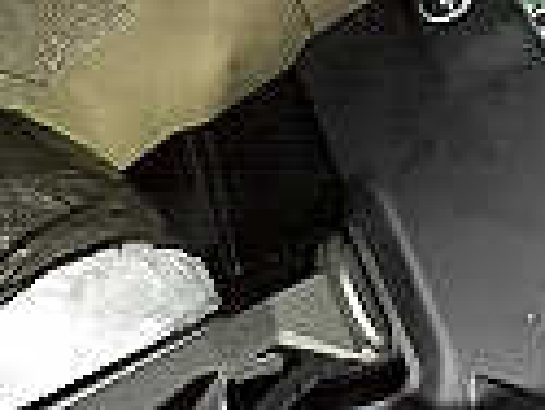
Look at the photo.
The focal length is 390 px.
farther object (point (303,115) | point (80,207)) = point (303,115)
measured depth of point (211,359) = 234 millimetres
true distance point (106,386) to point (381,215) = 299 millimetres
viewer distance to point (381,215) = 407 millimetres
